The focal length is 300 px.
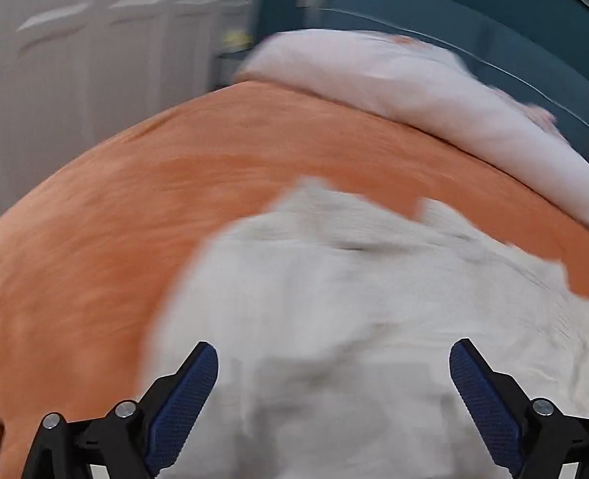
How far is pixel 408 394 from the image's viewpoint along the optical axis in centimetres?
14.3

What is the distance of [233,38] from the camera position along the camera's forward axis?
1568mm

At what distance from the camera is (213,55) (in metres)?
1.508

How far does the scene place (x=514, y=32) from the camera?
1.060 metres

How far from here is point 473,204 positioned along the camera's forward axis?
480 millimetres

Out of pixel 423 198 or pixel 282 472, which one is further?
pixel 423 198

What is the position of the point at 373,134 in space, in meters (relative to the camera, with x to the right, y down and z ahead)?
(0.173, -0.241, 0.647)

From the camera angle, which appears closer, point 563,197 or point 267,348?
point 267,348

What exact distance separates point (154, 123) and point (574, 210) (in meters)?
1.088

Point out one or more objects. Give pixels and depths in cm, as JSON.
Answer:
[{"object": "orange bedcover", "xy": [86, 227], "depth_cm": 27.8}]

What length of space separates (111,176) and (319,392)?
375 millimetres

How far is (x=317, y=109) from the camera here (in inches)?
28.15

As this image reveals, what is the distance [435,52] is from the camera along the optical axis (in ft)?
3.404

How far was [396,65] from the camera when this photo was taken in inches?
27.98

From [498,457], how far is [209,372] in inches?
3.98

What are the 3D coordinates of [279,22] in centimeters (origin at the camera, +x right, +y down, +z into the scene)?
(-14.7, -138.9, 159.0)

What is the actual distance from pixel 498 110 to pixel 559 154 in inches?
8.82

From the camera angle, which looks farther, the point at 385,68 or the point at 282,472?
the point at 385,68
